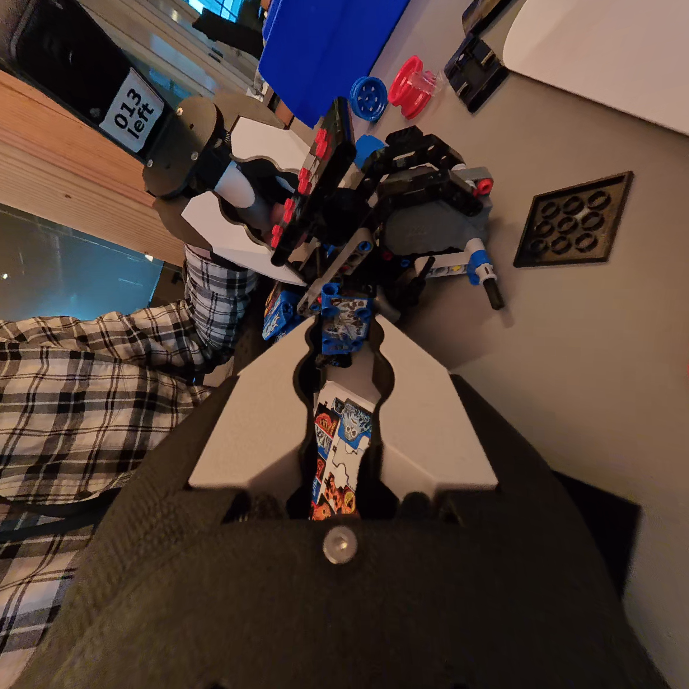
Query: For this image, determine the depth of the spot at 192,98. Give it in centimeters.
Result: The spot at 192,98 sits about 19.5 cm away.
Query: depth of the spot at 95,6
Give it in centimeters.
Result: Looks like 310.4 cm.
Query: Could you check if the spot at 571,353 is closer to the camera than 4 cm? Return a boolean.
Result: false
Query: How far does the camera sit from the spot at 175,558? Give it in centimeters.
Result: Estimated at 4.7 cm.
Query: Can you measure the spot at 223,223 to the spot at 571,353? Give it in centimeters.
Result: Roughly 18.8 cm.
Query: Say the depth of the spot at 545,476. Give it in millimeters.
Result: It's about 64 mm away.
